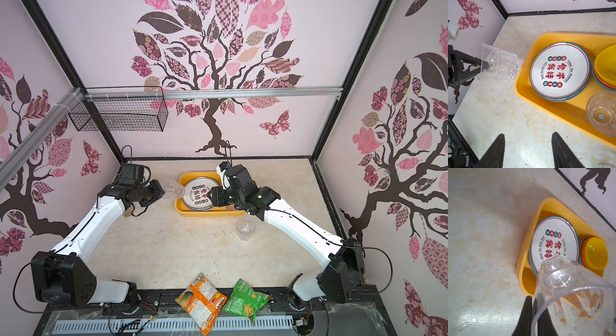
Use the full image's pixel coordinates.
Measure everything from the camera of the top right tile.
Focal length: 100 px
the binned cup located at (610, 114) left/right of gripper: right
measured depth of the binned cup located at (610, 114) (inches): 10.3
